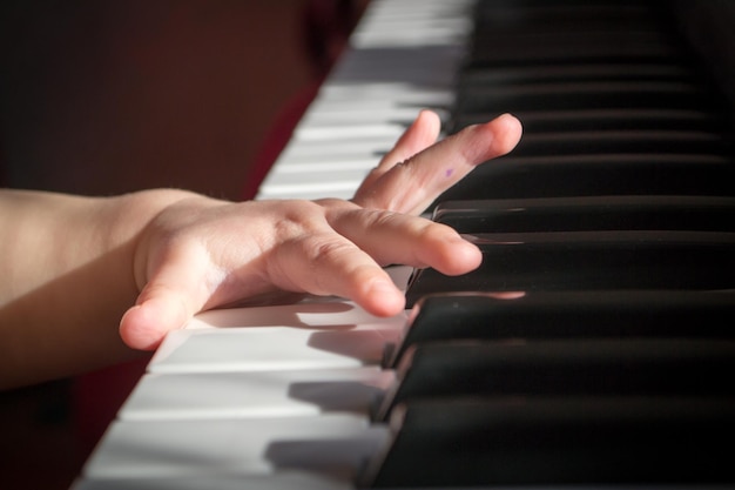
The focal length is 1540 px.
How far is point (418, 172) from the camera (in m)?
0.35
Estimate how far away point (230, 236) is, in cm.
33.7
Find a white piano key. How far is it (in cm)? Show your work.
Pixel: (236, 447)
Opposite edges: (93, 454), (389, 440)
Size in pixels = √((389 - 93)² + (454 - 440)²) = 296 px
Real size ≈ 4.9 cm
Distance = focal length · real size / size in pixels = 1540 · 4.9 / 296 = 25.5 cm
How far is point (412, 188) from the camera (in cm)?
35.6
